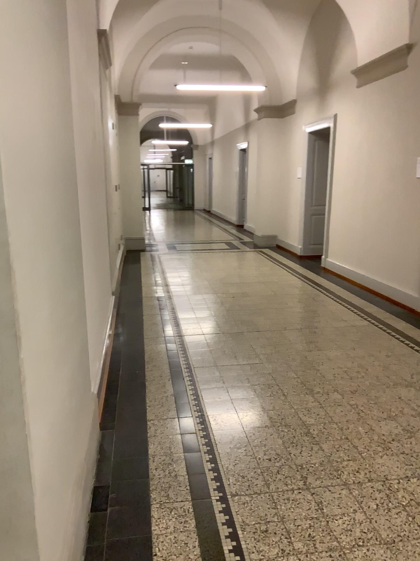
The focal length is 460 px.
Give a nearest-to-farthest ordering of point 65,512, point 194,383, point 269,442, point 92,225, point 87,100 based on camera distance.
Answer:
point 65,512 → point 269,442 → point 87,100 → point 92,225 → point 194,383

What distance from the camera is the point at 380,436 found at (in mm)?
2818

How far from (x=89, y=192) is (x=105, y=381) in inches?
56.8

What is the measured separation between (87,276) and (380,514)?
2021mm

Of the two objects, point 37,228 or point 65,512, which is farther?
point 65,512

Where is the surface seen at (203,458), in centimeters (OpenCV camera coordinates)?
(-3, 103, 260)

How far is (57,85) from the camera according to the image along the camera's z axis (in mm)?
1841

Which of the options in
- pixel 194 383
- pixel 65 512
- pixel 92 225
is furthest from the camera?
pixel 194 383

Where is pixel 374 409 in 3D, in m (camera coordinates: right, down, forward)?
(1.11, 0.91, 3.13)

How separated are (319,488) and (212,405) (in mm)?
1028

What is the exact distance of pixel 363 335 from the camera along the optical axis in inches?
180

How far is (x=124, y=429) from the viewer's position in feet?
9.48

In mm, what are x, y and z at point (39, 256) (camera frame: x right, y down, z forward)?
(-535, -56, 1459)

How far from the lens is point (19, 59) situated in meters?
1.27

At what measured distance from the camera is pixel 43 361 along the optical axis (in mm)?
1479

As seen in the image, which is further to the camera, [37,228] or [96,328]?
[96,328]

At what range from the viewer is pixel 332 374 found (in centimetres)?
369

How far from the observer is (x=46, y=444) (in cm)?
142

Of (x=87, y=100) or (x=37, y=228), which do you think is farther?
(x=87, y=100)

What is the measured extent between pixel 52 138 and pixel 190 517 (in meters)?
1.76

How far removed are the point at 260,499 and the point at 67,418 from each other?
104 cm

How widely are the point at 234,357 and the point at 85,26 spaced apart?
2.74 m

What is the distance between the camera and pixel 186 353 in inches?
163
